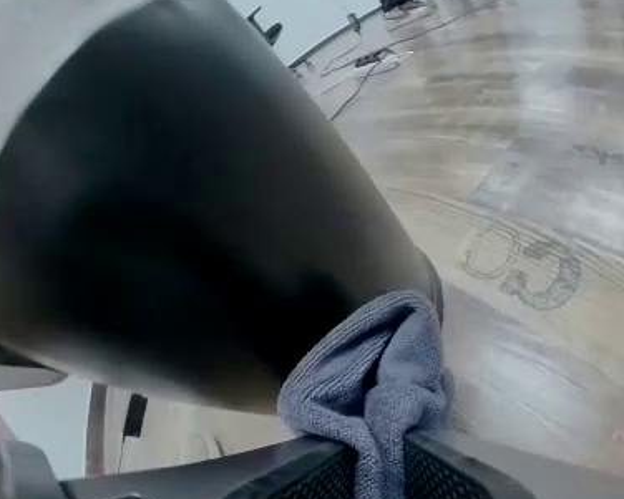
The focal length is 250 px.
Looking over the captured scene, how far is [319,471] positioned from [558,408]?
0.171 meters

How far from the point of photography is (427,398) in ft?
0.271

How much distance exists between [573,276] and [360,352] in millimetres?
192

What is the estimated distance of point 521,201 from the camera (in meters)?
0.202

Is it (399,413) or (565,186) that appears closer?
(399,413)

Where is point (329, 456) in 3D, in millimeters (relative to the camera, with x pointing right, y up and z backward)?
(2, -69, -68)

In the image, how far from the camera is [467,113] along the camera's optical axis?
0.348 meters

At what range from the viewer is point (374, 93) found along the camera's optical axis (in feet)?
2.168

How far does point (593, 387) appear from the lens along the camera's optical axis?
83 mm

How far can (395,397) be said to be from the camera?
8.3 cm

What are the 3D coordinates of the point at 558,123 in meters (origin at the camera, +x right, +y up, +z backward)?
(0.295, 0.187, -0.220)

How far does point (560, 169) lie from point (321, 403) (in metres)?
0.316

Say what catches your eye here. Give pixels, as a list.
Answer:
- blue-grey cloth [384, 373]

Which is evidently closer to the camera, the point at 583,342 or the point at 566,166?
the point at 583,342

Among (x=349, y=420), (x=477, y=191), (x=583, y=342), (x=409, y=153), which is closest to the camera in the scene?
(x=349, y=420)

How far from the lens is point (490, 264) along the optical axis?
191 mm

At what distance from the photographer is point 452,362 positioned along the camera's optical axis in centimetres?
16.8

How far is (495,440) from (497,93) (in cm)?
50.0
